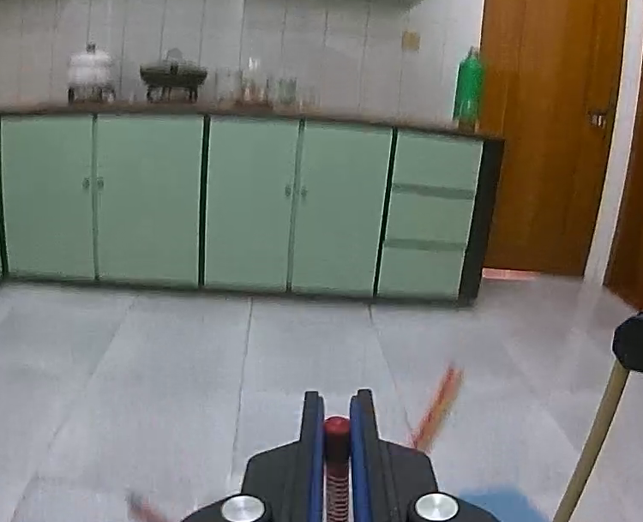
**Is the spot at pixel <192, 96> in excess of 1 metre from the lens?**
yes

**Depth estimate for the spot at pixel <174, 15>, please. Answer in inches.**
89.7 inches

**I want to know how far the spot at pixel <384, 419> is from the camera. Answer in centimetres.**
148.8 centimetres

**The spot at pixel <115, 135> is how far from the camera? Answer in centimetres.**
194.1 centimetres

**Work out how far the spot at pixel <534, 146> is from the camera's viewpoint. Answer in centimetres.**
262.4 centimetres

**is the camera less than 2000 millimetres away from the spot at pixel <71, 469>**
yes

